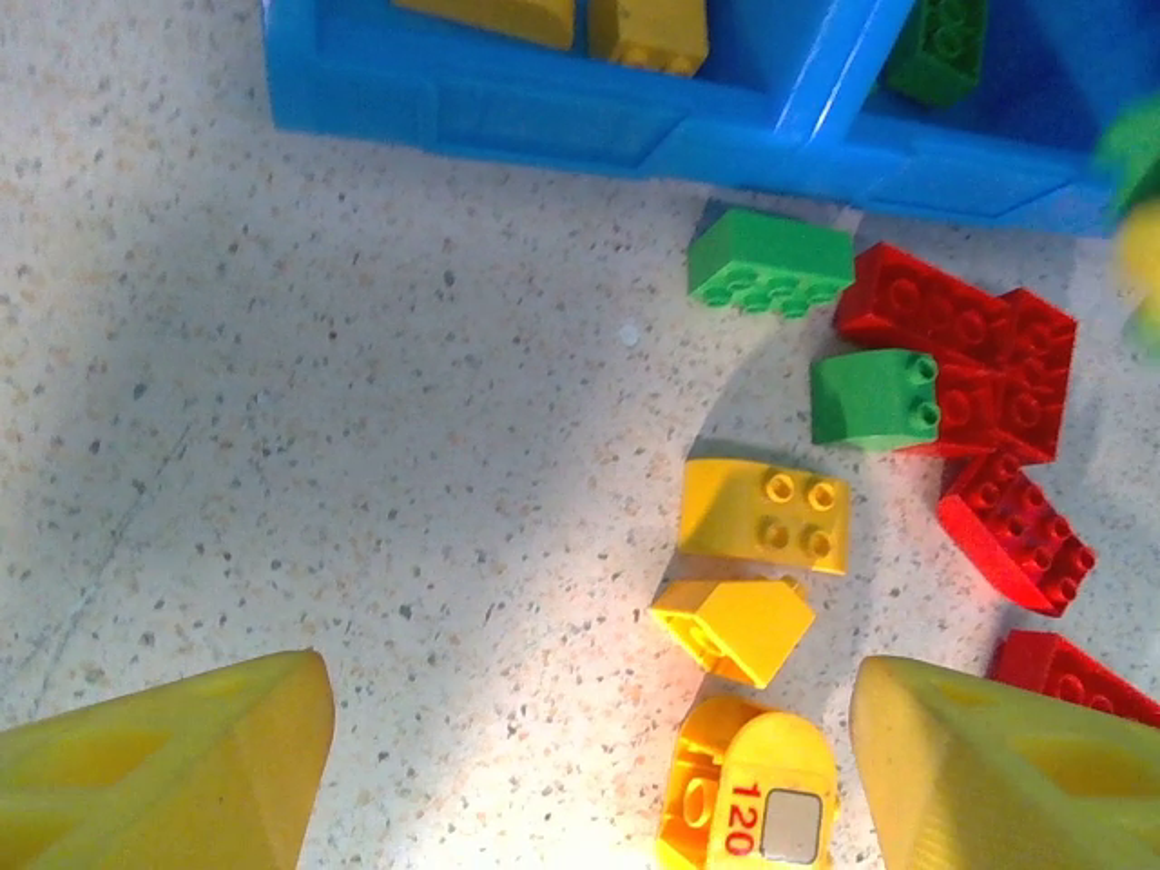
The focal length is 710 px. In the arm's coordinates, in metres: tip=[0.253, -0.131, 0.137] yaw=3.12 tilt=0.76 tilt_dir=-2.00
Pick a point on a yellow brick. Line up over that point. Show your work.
Yellow brick: at (649, 35)
Spot straight below the gripper: (444, 633)
Gap right in the picture: about 0.052 m
Gap up in the picture: about 0.188 m
Picture right, in the arm's axes = (cos(yaw), sin(yaw)) = (cos(3.12), sin(3.12)) = (-1.000, 0.022)
Picture up, in the arm's axes = (-sin(yaw), cos(yaw)) = (-0.022, -1.000)
Move = gap right * picture right + gap up * picture up = 0.052 * (-1.000, 0.022) + 0.188 * (-0.022, -1.000) = (-0.056, -0.187) m
New position = tip + move = (0.253, -0.131) + (-0.056, -0.187) = (0.197, -0.318) m
Length of the move = sqrt((-0.056)^2 + (-0.187)^2) = 0.195 m
Already lined up (within 0.02 m)? 0.195 >= 0.02, so no
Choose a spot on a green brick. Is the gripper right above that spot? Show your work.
Green brick: at (754, 261)
Spot straight below the gripper: (444, 633)
Gap right in the picture: about 0.089 m
Gap up in the picture: about 0.117 m
Picture right, in the arm's axes = (cos(yaw), sin(yaw)) = (cos(3.12), sin(3.12)) = (-1.000, 0.022)
Picture up, in the arm's axes = (-sin(yaw), cos(yaw)) = (-0.022, -1.000)
Move = gap right * picture right + gap up * picture up = 0.089 * (-1.000, 0.022) + 0.117 * (-0.022, -1.000) = (-0.092, -0.115) m
New position = tip + move = (0.253, -0.131) + (-0.092, -0.115) = (0.161, -0.246) m
Length of the move = sqrt((-0.092)^2 + (-0.115)^2) = 0.147 m
Lined up (within 0.02 m)? 0.147 >= 0.02, so no
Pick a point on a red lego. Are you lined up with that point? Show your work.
Red lego: at (997, 515)
Spot straight below the gripper: (444, 633)
Gap right in the picture: about 0.197 m
Gap up in the picture: about 0.039 m
Picture right, in the arm's axes = (cos(yaw), sin(yaw)) = (cos(3.12), sin(3.12)) = (-1.000, 0.022)
Picture up, in the arm's axes = (-sin(yaw), cos(yaw)) = (-0.022, -1.000)
Move = gap right * picture right + gap up * picture up = 0.197 * (-1.000, 0.022) + 0.039 * (-0.022, -1.000) = (-0.198, -0.035) m
New position = tip + move = (0.253, -0.131) + (-0.198, -0.035) = (0.055, -0.166) m
Length of the move = sqrt((-0.198)^2 + (-0.035)^2) = 0.201 m
Lined up (within 0.02 m)? 0.201 >= 0.02, so no
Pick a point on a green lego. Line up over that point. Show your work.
Green lego: at (936, 58)
Spot straight below the gripper: (444, 633)
Gap right in the picture: about 0.184 m
Gap up in the picture: about 0.224 m
Picture right, in the arm's axes = (cos(yaw), sin(yaw)) = (cos(3.12), sin(3.12)) = (-1.000, 0.022)
Picture up, in the arm's axes = (-sin(yaw), cos(yaw)) = (-0.022, -1.000)
Move = gap right * picture right + gap up * picture up = 0.184 * (-1.000, 0.022) + 0.224 * (-0.022, -1.000) = (-0.189, -0.220) m
New position = tip + move = (0.253, -0.131) + (-0.189, -0.220) = (0.064, -0.351) m
Length of the move = sqrt((-0.189)^2 + (-0.220)^2) = 0.290 m
Already lined up (within 0.02 m)? 0.290 >= 0.02, so no
